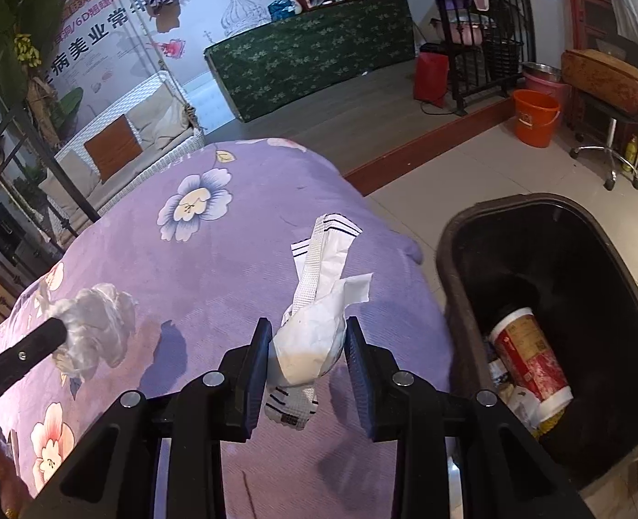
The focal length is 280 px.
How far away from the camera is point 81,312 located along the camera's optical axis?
13.7 centimetres

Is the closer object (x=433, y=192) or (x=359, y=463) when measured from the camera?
(x=359, y=463)

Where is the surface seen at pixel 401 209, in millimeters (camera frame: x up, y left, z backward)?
(206, -344, -1131)

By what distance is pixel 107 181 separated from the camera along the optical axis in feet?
4.563

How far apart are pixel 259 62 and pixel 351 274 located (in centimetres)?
225.5

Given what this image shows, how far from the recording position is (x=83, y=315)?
13.7 cm

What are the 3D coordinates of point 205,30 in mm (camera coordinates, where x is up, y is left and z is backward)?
(1998, 967, -1698)

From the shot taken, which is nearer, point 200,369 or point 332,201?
point 200,369

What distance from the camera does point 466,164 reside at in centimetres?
118.9

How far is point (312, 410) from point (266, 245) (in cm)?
17.5

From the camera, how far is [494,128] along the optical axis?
1312 millimetres

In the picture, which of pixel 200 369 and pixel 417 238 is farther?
pixel 417 238

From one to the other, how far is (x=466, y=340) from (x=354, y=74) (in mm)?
2562

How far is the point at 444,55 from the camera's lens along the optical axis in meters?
1.108

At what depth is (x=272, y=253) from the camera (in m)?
0.244

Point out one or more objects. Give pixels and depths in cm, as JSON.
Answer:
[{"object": "red cup", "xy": [526, 355], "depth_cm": 29.0}, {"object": "crumpled paper wrapper", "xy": [313, 341], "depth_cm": 10.1}, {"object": "black bin", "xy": [455, 245], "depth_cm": 25.3}]

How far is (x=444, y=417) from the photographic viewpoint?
6.2cm

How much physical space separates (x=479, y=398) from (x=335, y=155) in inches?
52.95
